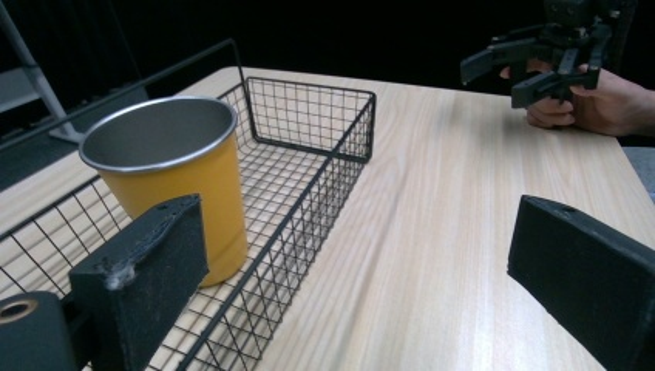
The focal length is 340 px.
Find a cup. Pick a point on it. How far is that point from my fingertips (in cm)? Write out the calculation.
Where the fingertips would meet: pixel (358, 204), depth ≈ 11.2 cm
Cup: pixel (181, 176), depth ≈ 16.8 cm
Ahead = object depth - fingertip depth = 16.8 - 11.2 = 5.6 cm
Right of the fingertips ≈ -8.3 cm
Down from the fingertips ≈ -1.1 cm
Distance = sqrt(ahead^2 + right^2 + down^2) = sqrt(5.6^2 + (-8.3)^2 + (-1.1)^2) = 10.1 cm
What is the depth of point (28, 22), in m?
1.756
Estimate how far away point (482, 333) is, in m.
0.207
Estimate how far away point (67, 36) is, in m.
1.926
